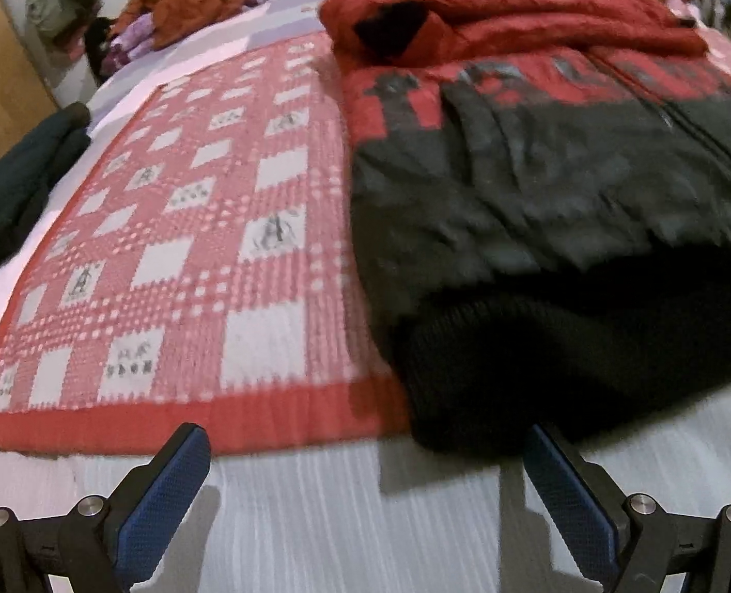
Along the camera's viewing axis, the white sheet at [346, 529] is 3.5 inches out.
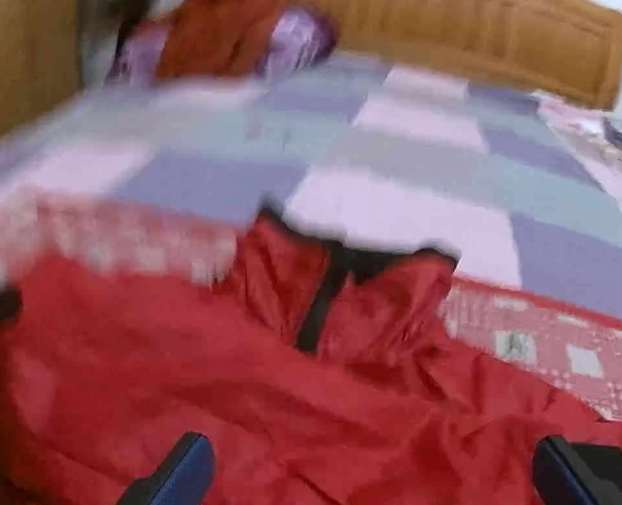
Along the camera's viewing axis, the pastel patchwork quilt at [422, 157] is 26.8 inches out.
